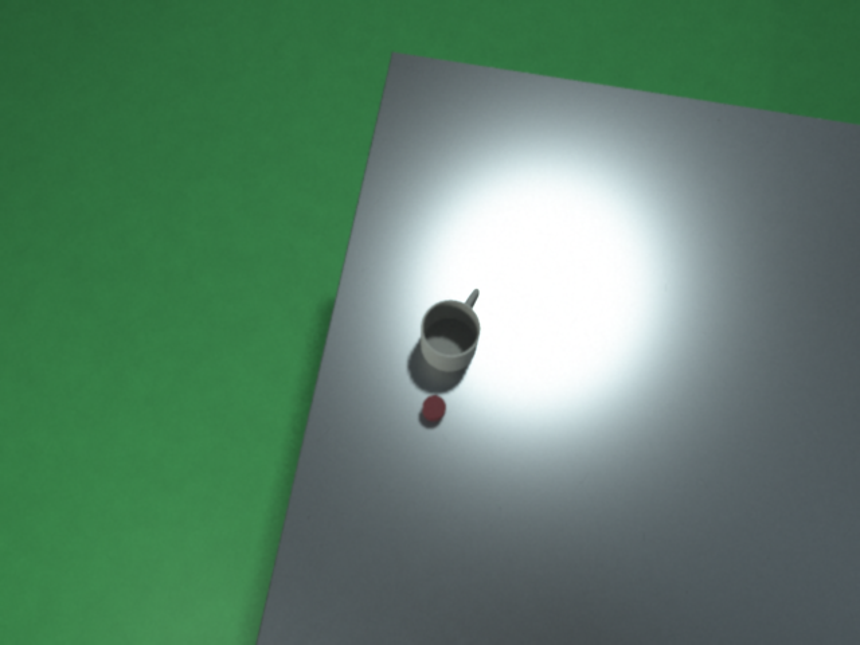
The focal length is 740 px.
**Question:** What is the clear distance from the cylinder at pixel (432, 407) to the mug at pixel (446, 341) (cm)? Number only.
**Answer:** 4.0

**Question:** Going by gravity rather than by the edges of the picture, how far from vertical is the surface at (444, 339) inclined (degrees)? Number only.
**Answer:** 90

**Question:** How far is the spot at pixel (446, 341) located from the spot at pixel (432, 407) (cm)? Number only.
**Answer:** 9.9

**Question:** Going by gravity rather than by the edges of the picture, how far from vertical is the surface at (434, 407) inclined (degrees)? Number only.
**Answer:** 89

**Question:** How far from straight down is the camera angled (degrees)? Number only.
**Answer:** 18

